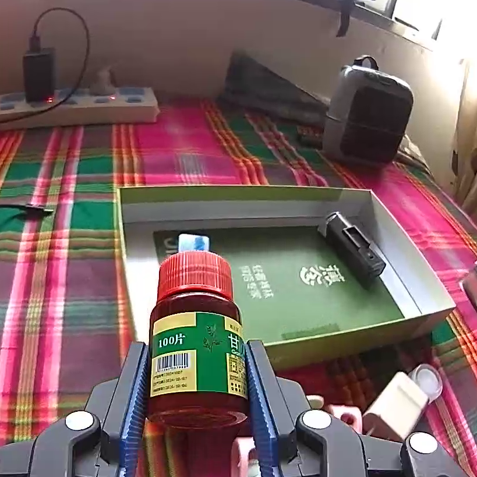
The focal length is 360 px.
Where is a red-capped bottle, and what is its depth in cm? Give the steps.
Pixel: (195, 329)
Endpoints: (149, 340), (242, 340)
Span in pixels = 242 - 149 = 93 px
Physical span: about 2.9 cm
Distance from the camera = focal length * physical span / span in pixels = 360 * 2.9 / 93 = 11.2 cm
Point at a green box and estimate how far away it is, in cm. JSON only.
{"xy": [299, 298], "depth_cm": 25.5}
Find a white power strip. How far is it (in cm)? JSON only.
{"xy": [134, 103], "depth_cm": 42.1}
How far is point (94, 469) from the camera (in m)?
0.067
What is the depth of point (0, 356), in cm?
19.0
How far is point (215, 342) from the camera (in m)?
0.102
